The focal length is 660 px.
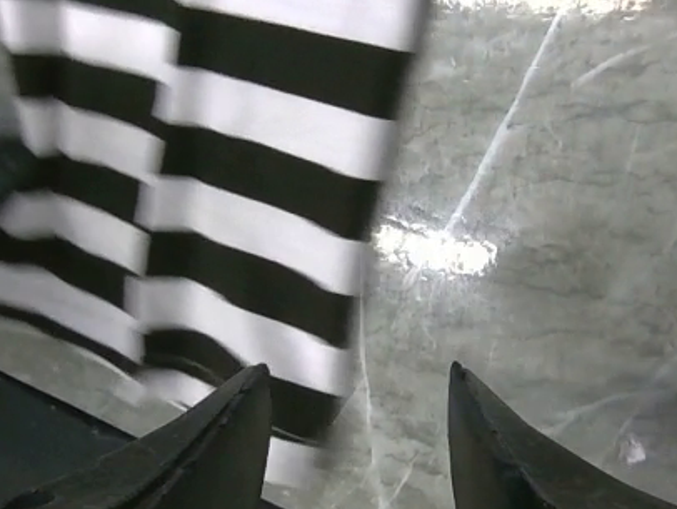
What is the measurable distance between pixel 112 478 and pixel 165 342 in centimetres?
19.5

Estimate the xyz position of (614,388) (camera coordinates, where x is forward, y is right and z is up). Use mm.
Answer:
(175, 77, -37)

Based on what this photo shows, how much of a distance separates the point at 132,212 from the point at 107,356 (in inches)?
2.83

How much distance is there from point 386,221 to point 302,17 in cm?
6.9

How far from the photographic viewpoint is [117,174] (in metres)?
0.273

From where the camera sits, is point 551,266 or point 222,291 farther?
point 222,291

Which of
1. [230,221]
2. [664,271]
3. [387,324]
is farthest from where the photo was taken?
[230,221]

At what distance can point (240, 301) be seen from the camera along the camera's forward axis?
0.812 feet

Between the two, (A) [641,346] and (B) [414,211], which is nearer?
(A) [641,346]

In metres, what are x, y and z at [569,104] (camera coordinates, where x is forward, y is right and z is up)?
(0.171, 0.061, 0.039)

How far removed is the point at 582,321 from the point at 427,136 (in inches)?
2.75

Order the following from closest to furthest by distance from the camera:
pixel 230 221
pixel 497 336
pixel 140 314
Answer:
pixel 497 336 → pixel 230 221 → pixel 140 314

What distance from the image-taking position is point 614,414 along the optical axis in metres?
0.177

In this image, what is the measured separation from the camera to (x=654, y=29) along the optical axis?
15.8 centimetres

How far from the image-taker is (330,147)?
0.215 m

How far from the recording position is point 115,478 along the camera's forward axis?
8.5cm

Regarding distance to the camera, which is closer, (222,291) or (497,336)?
(497,336)

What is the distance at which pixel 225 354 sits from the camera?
0.257 m

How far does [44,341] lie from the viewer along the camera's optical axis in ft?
1.069

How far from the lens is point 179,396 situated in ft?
0.912

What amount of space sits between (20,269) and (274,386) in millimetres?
155

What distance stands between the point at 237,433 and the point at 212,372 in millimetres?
154

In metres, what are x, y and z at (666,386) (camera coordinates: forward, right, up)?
(0.168, 0.088, -0.035)
